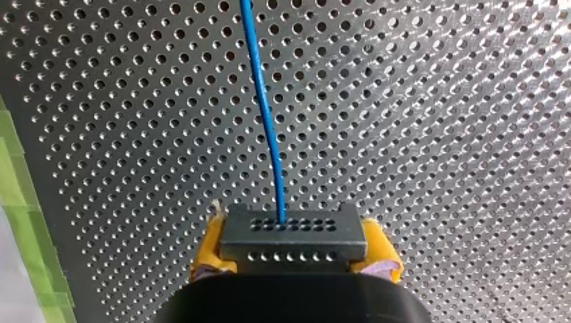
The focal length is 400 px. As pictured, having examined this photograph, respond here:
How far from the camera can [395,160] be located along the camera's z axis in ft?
1.336

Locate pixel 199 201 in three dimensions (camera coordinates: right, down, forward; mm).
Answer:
(-93, 30, 433)

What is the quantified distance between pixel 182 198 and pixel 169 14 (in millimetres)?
183

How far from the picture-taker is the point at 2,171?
16.22 inches

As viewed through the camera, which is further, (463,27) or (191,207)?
(191,207)

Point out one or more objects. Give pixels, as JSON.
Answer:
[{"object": "black connector", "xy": [292, 236]}, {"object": "blue cable", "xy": [265, 121]}]

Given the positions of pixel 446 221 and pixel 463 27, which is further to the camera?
pixel 446 221

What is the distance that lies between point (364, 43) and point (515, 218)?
258 millimetres

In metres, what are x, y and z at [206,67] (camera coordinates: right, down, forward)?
(-0.071, -0.093, 0.359)

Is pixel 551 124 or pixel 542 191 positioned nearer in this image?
pixel 551 124

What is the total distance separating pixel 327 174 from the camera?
16.26 inches

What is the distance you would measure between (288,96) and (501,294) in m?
0.361

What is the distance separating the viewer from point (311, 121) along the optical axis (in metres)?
0.385

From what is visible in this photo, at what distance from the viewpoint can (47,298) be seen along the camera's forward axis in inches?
19.70

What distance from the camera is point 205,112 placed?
15.09 inches

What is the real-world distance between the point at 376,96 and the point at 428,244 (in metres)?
0.193

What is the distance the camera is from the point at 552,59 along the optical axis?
1.173 ft

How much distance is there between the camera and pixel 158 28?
343 mm
